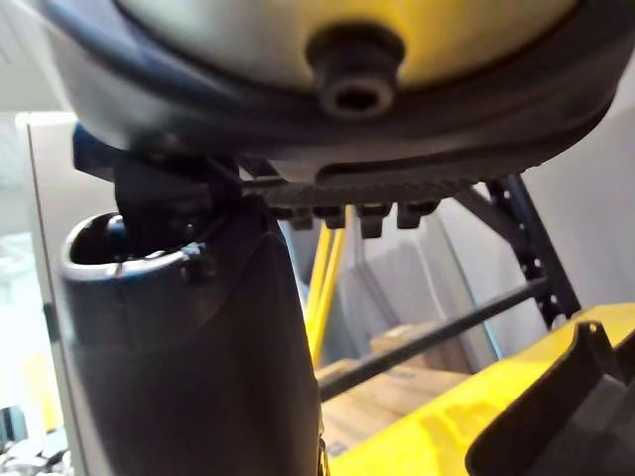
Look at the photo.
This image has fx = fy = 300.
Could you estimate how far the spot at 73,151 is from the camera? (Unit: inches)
I'd estimate 2.5 inches.

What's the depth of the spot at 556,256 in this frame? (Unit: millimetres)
Maybe 568 millimetres.

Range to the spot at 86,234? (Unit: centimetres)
6.0 centimetres from the camera.

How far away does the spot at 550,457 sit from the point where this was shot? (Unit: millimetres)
Depth: 200 millimetres.

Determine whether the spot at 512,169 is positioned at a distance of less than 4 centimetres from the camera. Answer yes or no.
No

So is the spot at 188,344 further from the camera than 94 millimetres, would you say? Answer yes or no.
No

